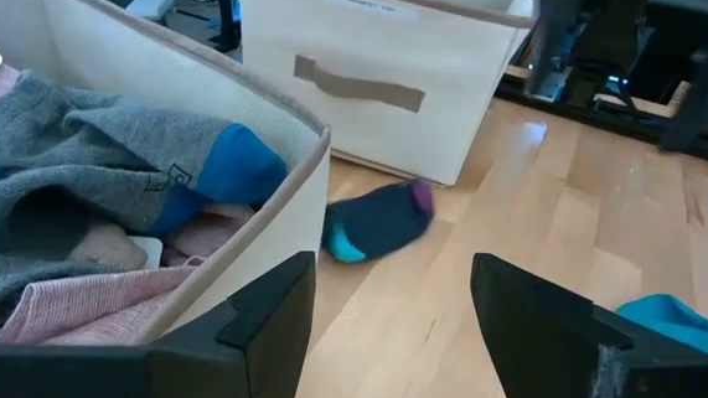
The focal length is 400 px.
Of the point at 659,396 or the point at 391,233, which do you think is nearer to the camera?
the point at 659,396

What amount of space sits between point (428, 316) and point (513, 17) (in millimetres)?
287

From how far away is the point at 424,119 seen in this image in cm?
45.9

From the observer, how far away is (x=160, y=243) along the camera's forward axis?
0.679 feet

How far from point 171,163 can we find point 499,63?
1.086ft

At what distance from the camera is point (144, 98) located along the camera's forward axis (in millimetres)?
280

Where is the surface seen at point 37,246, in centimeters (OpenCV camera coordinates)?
(-14.2, 2.1, 17.6)

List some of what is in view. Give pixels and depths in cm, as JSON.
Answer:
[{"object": "teal cuff", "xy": [673, 321], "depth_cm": 35.0}]

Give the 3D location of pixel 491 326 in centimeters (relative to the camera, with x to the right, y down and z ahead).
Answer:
(3.2, 3.0, 9.3)

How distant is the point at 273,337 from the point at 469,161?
1.741ft

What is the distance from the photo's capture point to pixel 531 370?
3.01 inches

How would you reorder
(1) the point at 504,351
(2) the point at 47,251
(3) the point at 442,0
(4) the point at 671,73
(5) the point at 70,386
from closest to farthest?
(5) the point at 70,386 < (1) the point at 504,351 < (2) the point at 47,251 < (3) the point at 442,0 < (4) the point at 671,73

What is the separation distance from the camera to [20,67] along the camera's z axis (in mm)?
307

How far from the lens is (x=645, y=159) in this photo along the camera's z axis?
1.988 ft

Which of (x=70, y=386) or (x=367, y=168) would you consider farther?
(x=367, y=168)

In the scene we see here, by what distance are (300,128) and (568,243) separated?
36.8cm

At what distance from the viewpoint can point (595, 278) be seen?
41.4 cm

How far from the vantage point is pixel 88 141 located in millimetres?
199
